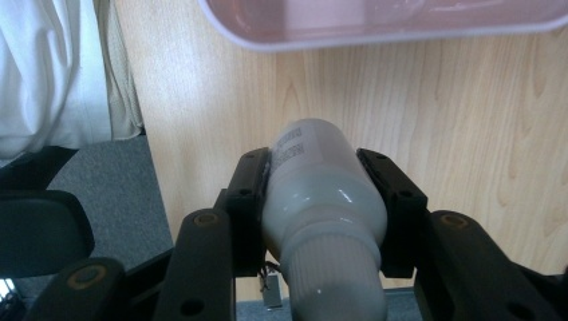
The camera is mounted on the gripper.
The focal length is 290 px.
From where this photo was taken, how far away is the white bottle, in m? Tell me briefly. About 0.070 m.
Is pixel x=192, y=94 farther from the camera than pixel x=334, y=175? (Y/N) Y
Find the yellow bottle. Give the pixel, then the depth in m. I don't see a yellow bottle.
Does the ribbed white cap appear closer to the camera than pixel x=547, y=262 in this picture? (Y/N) Y
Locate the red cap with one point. This photo doesn't show any red cap.
